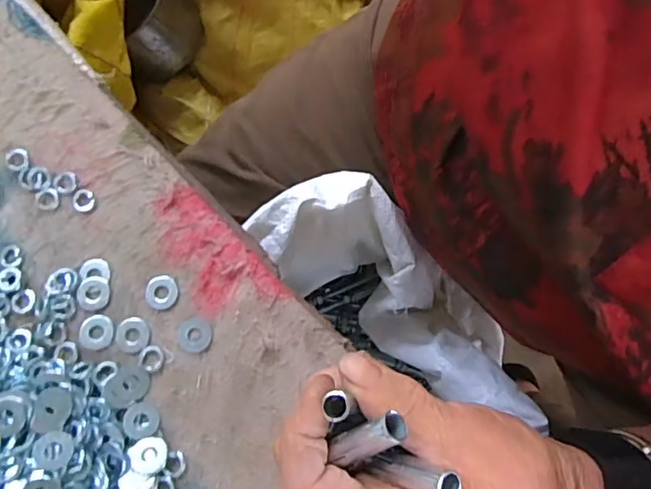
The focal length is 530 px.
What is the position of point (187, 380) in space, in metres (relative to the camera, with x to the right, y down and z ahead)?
(-0.076, 0.075, 0.299)

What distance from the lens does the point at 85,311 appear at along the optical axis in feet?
1.009

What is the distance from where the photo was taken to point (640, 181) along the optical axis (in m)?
0.183

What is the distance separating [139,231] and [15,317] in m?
0.082

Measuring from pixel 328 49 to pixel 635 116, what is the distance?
313 mm

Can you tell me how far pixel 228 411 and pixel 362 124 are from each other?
24.6 centimetres

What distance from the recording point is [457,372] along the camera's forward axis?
1.508 ft

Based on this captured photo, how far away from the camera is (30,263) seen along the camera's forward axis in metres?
0.317

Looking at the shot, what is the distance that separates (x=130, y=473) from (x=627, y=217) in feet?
0.870

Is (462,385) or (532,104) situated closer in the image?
(532,104)

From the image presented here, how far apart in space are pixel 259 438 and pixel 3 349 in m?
0.149

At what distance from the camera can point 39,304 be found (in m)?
0.310

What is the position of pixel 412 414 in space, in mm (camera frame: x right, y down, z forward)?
(33, 65, 202)

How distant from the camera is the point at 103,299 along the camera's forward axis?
31.0 cm

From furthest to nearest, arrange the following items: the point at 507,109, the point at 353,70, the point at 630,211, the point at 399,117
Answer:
1. the point at 353,70
2. the point at 399,117
3. the point at 507,109
4. the point at 630,211

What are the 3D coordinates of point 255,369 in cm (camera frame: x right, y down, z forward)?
(-3.8, 6.9, 29.9)

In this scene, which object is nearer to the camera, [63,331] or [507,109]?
[507,109]

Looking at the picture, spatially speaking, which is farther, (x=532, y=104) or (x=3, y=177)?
(x=3, y=177)

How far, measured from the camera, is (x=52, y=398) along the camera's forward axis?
28.8 cm

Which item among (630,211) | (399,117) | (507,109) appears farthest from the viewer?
(399,117)

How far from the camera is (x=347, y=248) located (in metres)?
0.459

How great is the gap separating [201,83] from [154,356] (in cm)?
58.0

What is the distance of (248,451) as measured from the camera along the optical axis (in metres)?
0.289
